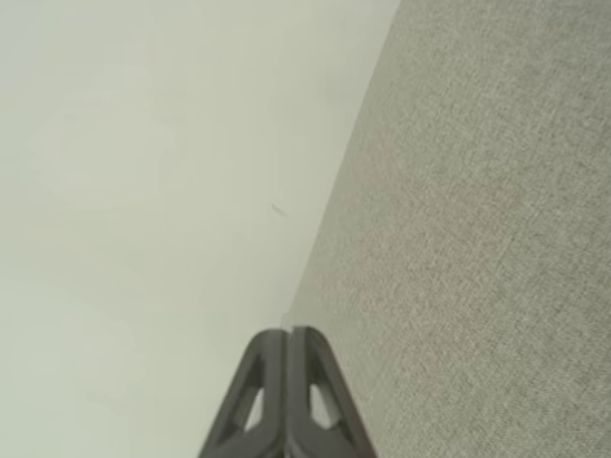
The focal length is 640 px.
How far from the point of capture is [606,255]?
7.46 inches

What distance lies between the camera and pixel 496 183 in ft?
0.845

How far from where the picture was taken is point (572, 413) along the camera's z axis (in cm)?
18.3

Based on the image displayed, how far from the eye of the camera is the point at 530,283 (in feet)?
0.722

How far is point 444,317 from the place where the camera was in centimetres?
26.5

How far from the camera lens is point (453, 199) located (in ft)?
0.934

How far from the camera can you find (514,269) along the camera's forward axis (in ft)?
0.758
